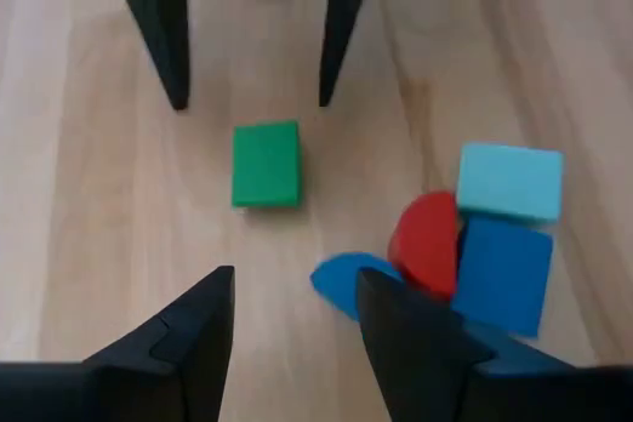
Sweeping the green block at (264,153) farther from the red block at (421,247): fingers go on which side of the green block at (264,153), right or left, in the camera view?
Right.
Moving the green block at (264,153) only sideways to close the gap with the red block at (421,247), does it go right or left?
Right.
